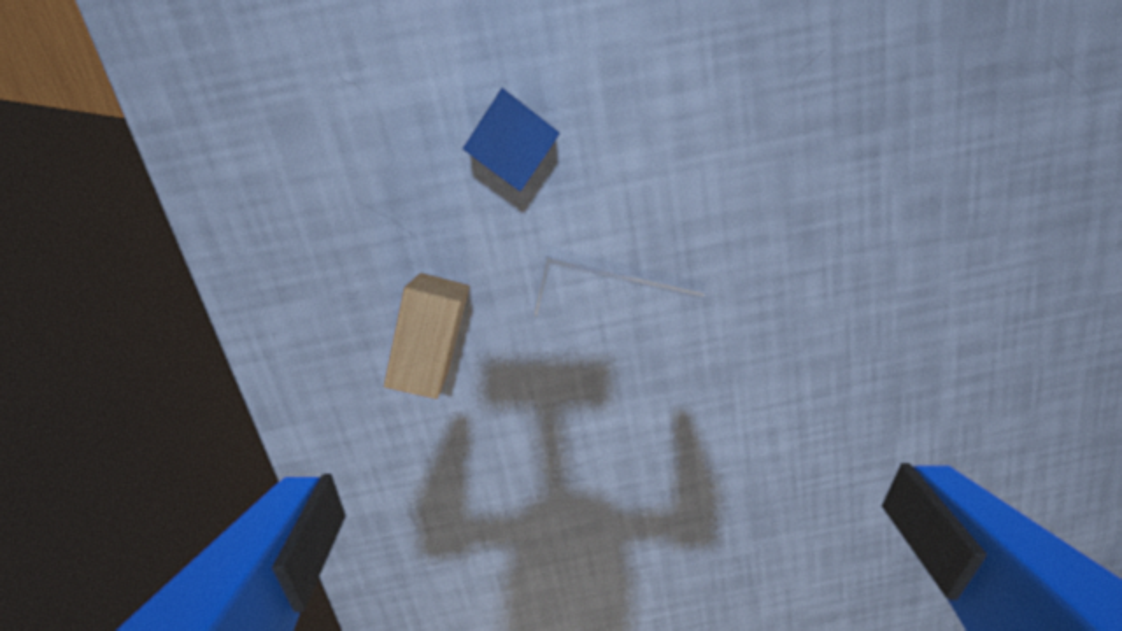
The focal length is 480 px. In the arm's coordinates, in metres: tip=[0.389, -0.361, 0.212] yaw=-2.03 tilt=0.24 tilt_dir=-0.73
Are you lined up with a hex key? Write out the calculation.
Hex key: at (603, 272)
Spot straight below the gripper: (558, 293)
Error right in the picture ≈ 0.024 m
Error up in the picture ≈ 0.011 m
Picture right, in the arm's axes = (cos(yaw), sin(yaw)) = (cos(-2.03), sin(-2.03)) = (-0.443, -0.896)
Picture up, in the arm's axes = (-sin(yaw), cos(yaw)) = (0.896, -0.443)
Move = error right * picture right + error up * picture up = 0.024 * (-0.443, -0.896) + 0.011 * (0.896, -0.443) = (-0.001, -0.026) m
New position = tip + move = (0.389, -0.361) + (-0.001, -0.026) = (0.388, -0.387) m
Length of the move = sqrt((-0.001)^2 + (-0.026)^2) = 0.026 m
Lined up (within 0.02 m)? 0.026 >= 0.02, so no
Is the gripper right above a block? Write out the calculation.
Block: at (425, 335)
Spot straight below the gripper: (558, 293)
Error right in the picture ≈ -0.061 m
Error up in the picture ≈ -0.009 m
Picture right, in the arm's axes = (cos(yaw), sin(yaw)) = (cos(-2.03), sin(-2.03)) = (-0.443, -0.896)
Picture up, in the arm's axes = (-sin(yaw), cos(yaw)) = (0.896, -0.443)
Move = error right * picture right + error up * picture up = -0.061 * (-0.443, -0.896) + (-0.009) * (0.896, -0.443) = (0.019, 0.059) m
New position = tip + move = (0.389, -0.361) + (0.019, 0.059) = (0.408, -0.302) m
Length of the move = sqrt(0.019^2 + 0.059^2) = 0.062 m
Lined up (within 0.02 m)? 0.062 >= 0.02, so no
